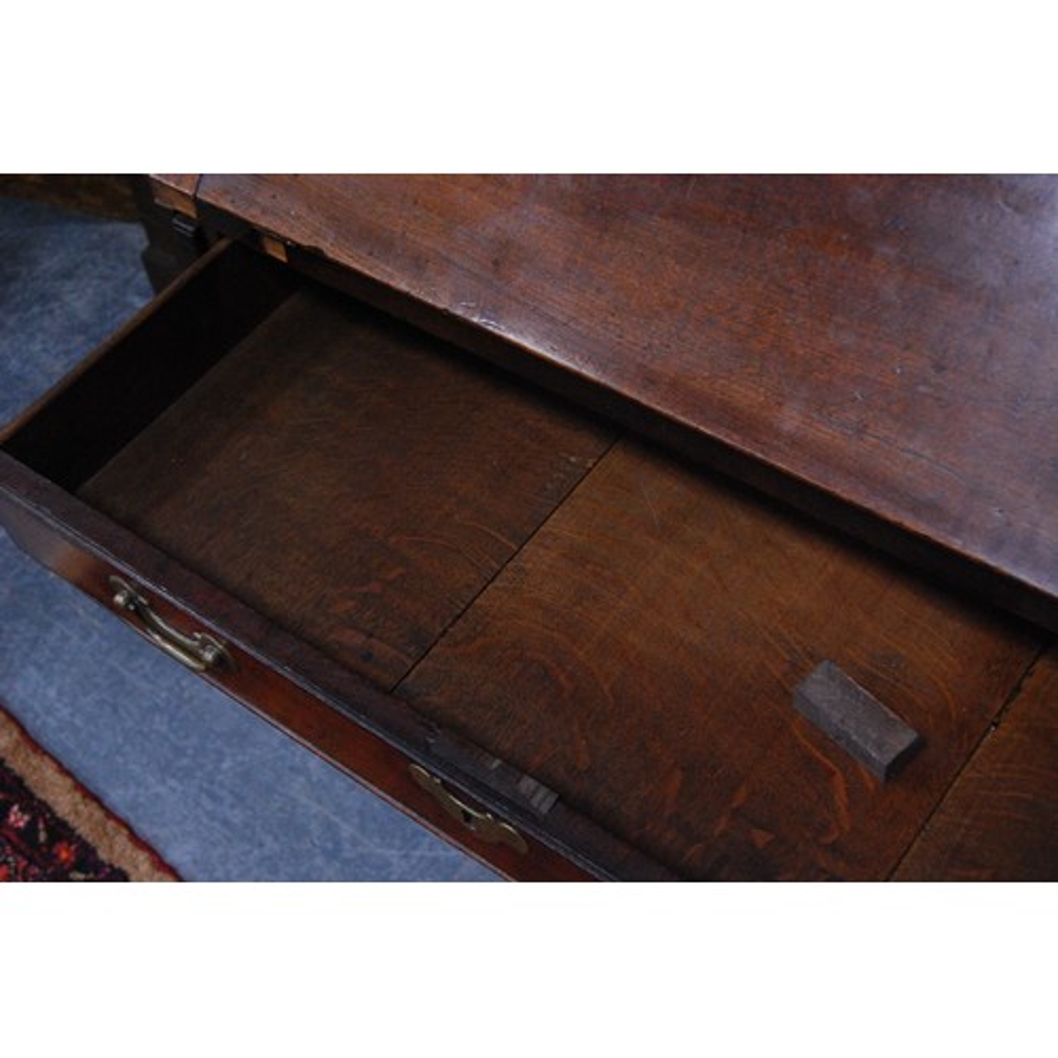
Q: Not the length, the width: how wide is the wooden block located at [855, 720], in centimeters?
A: roughly 3.1 centimeters
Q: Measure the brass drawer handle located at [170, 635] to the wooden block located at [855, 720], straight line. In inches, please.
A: roughly 15.5 inches
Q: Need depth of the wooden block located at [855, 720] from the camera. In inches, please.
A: roughly 50.2 inches
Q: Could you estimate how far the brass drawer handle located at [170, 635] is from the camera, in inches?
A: roughly 54.1 inches
